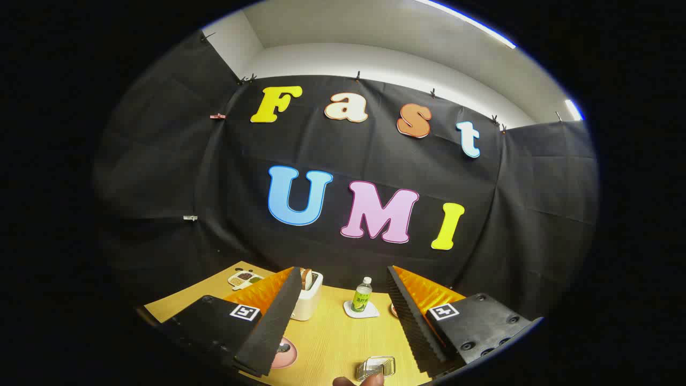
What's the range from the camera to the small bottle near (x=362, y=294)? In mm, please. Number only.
574
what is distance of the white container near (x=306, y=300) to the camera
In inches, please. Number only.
18.7
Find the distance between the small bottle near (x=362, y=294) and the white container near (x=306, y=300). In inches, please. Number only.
8.4
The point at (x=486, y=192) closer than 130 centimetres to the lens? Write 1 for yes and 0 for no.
1
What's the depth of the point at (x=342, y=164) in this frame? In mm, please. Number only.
841
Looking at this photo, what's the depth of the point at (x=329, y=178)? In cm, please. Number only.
84.4
